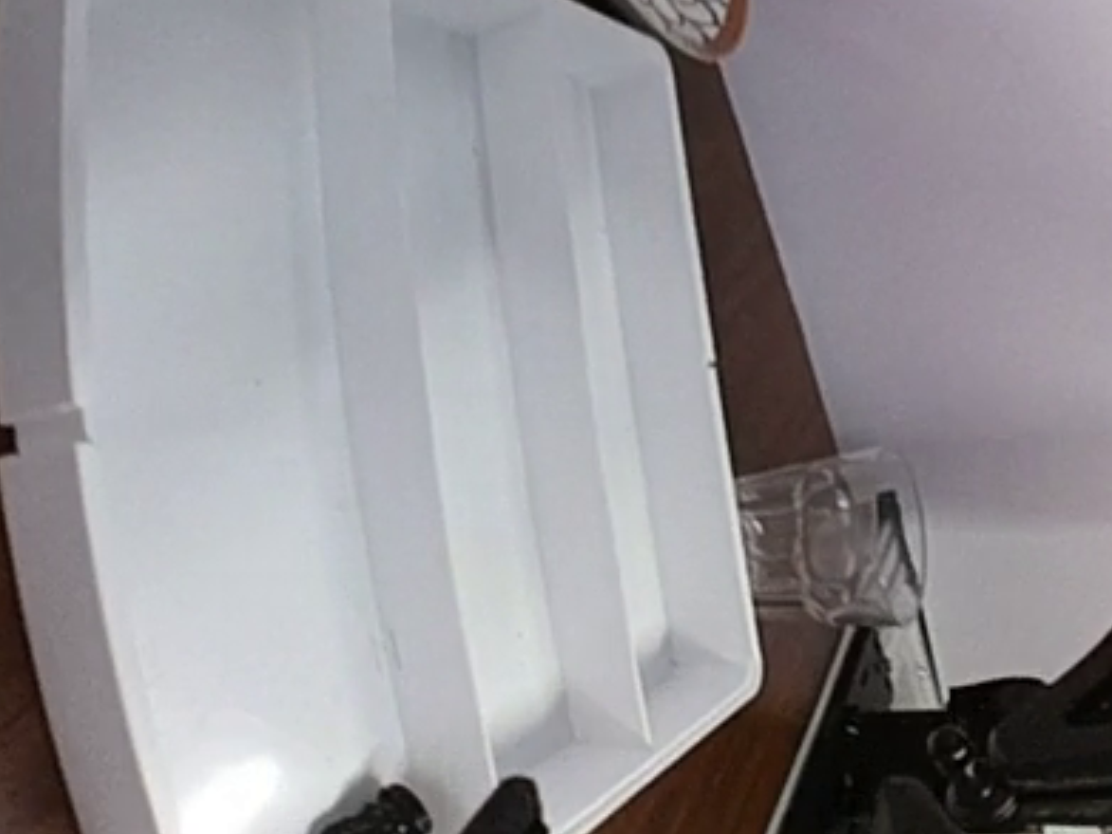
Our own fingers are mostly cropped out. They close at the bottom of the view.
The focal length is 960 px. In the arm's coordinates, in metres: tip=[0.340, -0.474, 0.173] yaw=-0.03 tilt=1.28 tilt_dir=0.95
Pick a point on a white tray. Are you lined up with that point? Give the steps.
White tray: at (371, 485)
Going straight down, the gripper lands at: (141, 758)
Error right in the picture ≈ 0.073 m
Error up in the picture ≈ 0.081 m
Picture right, in the arm's axes = (cos(yaw), sin(yaw)) = (cos(-0.03), sin(-0.03)) = (1.000, -0.030)
Picture up, in the arm's axes = (-sin(yaw), cos(yaw)) = (0.030, 1.000)
Move = error right × picture right + error up × picture up = 0.073 × (1.000, -0.030) + 0.081 × (0.030, 1.000) = (0.075, 0.079) m
Goal = tip + move = (0.340, -0.474) + (0.075, 0.079) = (0.415, -0.395) m
Distance to move = √(0.075² + 0.079²) = 0.109 m
Lined up (within 0.02 m)? 0.109 ≥ 0.02, so no
